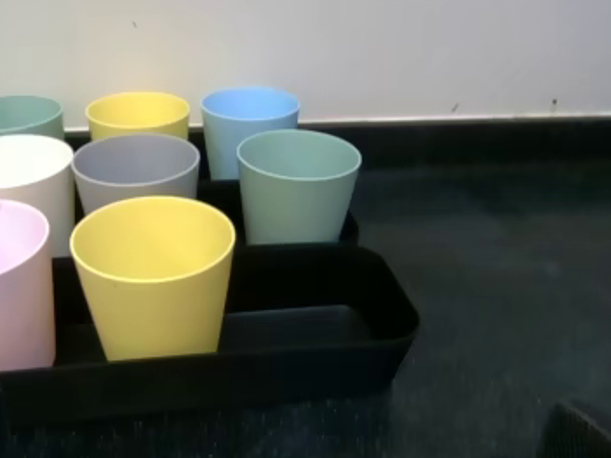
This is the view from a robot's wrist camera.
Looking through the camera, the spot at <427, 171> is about 55.5 cm away.
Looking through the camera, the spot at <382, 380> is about 30.1 cm away.
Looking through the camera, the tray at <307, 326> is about 34.4 cm away.
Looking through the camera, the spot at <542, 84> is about 55.2 cm away.
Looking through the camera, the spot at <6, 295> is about 22.5 cm away.
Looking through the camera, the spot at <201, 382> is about 26.8 cm away.
